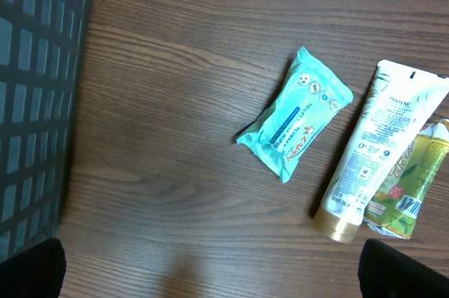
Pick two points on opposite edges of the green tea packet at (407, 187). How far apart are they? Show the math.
True span ~ 14.0 cm
Edge pixels: (381, 233), (448, 120)
Span in pixels = sqrt((448 - 381)**2 + (233 - 120)**2) = 131 px
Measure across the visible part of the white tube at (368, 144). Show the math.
True span ~ 21.0 cm
Edge pixels: (315, 226), (418, 70)
Span in pixels = sqrt((418 - 315)**2 + (226 - 70)**2) = 187 px
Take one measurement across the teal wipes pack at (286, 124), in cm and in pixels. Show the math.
True span ~ 12.3 cm
Edge pixels: (260, 157), (329, 70)
Span in pixels = sqrt((329 - 260)**2 + (157 - 70)**2) = 111 px
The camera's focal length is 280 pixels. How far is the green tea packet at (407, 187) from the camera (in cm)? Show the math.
Distance from the camera = focal length * true span / span in pixels = 280 * 14.0 / 131 = 29.9 cm
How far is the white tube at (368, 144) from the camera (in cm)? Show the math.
Distance from the camera = focal length * true span / span in pixels = 280 * 21.0 / 187 = 31.4 cm
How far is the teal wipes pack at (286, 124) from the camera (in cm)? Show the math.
Distance from the camera = focal length * true span / span in pixels = 280 * 12.3 / 111 = 31.0 cm
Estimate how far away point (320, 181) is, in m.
0.350
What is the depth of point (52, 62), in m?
0.234
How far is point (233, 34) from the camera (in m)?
0.323
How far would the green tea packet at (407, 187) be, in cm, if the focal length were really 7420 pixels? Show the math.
Distance from the camera = focal length * true span / span in pixels = 7420 * 14.0 / 131 = 793.0 cm
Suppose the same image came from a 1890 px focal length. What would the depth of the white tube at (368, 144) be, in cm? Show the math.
Distance from the camera = focal length * true span / span in pixels = 1890 * 21.0 / 187 = 212.2 cm
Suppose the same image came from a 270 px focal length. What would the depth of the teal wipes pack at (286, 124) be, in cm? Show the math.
Distance from the camera = focal length * true span / span in pixels = 270 * 12.3 / 111 = 29.9 cm
